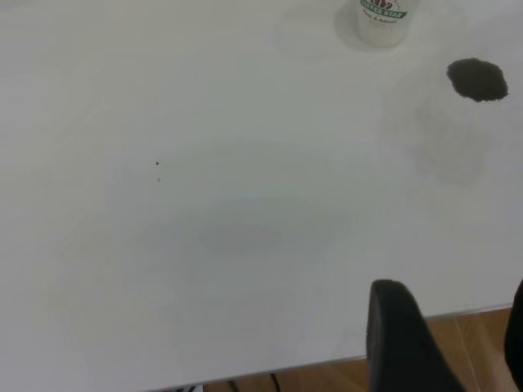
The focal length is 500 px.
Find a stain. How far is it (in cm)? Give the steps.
Pixel: (478, 81)
Edge pixels: (452, 81), (504, 77)
Size in pixels = √((504 - 452)² + (81 - 77)²) = 52 px
Physical size ≈ 6.1 cm
Depth = focal length · physical size / size in pixels = 500 · 6.1 / 52 = 58.7 cm
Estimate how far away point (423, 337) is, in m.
0.10
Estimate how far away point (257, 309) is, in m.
0.48
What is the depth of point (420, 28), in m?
0.63
